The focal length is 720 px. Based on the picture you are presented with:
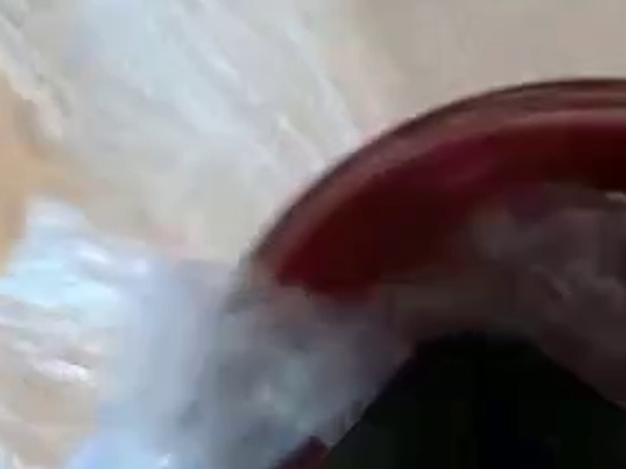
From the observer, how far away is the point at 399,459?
0.064m

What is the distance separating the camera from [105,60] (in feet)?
0.661

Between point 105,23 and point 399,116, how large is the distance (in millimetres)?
87

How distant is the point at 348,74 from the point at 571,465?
0.126 m

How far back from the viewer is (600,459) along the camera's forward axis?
0.062 metres

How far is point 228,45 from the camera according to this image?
186 millimetres

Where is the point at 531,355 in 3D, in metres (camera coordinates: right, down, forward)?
(0.028, 0.015, 0.089)

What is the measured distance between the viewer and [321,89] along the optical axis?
6.90 inches

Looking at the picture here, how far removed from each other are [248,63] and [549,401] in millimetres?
132

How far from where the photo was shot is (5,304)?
0.699ft

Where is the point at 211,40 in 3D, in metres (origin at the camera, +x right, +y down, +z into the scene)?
(-0.025, -0.049, 0.188)

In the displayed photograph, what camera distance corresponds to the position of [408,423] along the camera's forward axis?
0.231 feet

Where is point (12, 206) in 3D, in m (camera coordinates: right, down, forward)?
(-0.083, -0.008, 0.216)

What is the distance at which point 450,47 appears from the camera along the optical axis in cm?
16.2

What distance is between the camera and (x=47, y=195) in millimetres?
211
